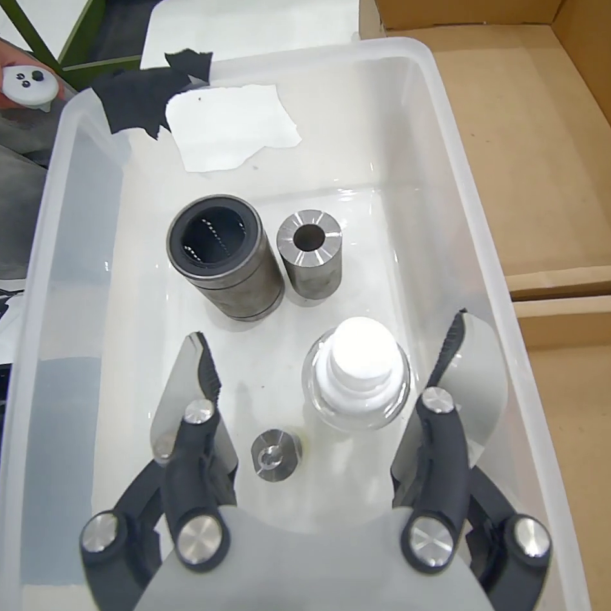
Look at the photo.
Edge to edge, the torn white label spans 4.5 cm.
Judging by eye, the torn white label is 18.7 cm from the camera.
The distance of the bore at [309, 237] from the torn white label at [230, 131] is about 8.3 cm.
